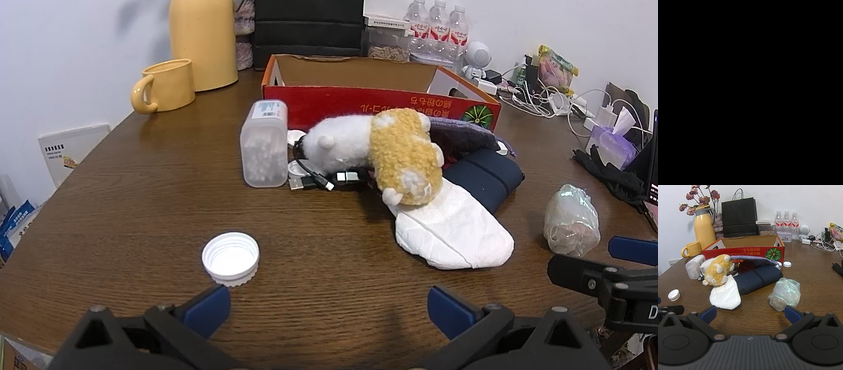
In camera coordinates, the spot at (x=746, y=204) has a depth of 60.4 cm.
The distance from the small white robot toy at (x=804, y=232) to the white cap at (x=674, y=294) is 85.3 cm.
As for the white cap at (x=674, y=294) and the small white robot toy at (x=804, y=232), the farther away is the small white robot toy.
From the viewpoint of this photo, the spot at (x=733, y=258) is 28.7 cm away.
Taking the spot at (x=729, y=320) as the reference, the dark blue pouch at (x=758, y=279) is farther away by 6.9 cm.
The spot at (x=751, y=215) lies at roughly 64.1 cm from the camera.
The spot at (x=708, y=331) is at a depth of 6.0 cm.
